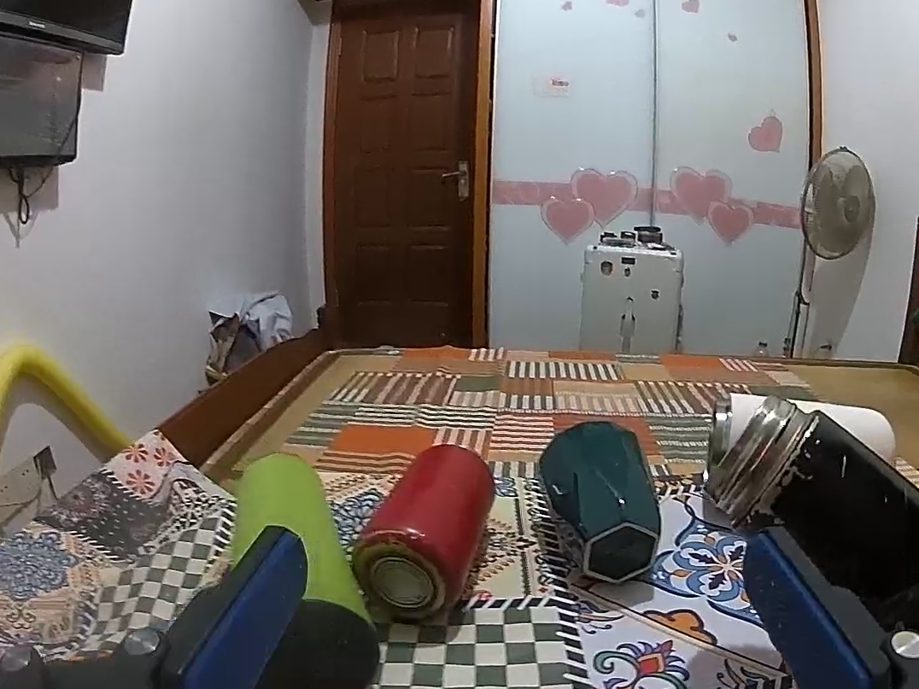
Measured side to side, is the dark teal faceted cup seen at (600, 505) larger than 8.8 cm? No.
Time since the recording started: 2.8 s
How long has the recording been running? 2.8 s
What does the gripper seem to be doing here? Reaching for cups or bottles
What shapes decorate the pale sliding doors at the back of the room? Pink hearts
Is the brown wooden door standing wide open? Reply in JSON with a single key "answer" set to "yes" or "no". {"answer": "no"}
